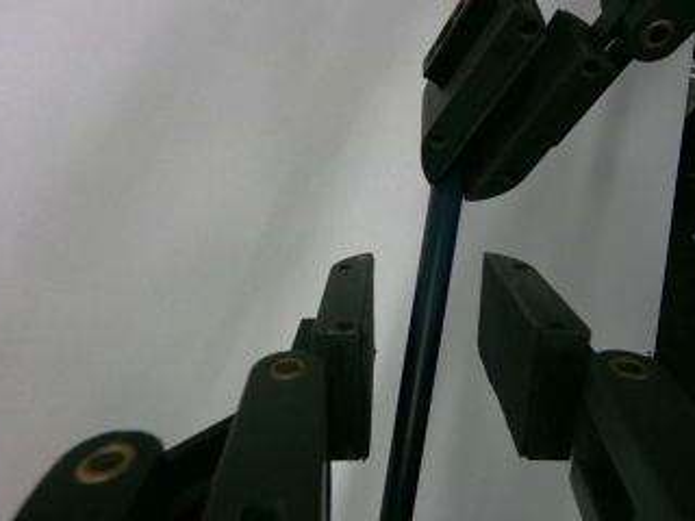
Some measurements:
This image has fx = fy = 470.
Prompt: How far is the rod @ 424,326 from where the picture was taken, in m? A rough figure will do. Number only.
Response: 0.09

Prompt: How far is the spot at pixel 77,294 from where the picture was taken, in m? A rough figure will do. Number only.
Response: 0.17

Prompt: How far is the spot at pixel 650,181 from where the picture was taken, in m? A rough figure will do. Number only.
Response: 0.21

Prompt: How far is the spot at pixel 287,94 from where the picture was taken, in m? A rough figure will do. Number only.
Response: 0.21

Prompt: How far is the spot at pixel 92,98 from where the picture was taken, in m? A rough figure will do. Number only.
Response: 0.20

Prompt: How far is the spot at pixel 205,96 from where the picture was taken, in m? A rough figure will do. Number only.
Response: 0.20

